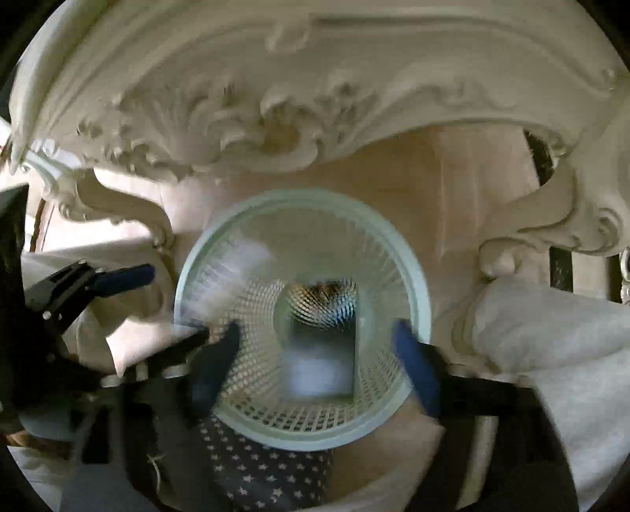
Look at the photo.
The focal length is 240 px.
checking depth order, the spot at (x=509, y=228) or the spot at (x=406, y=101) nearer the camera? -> The spot at (x=406, y=101) sits closer.
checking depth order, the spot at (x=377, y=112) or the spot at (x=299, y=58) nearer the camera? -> The spot at (x=299, y=58) sits closer.
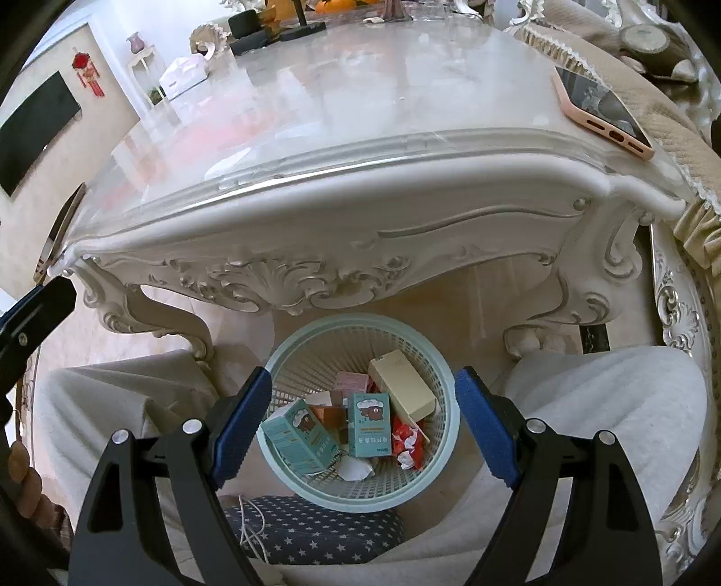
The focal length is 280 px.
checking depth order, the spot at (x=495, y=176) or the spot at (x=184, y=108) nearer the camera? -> The spot at (x=495, y=176) sits closer.
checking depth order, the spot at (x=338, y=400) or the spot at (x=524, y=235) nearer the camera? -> The spot at (x=524, y=235) sits closer.
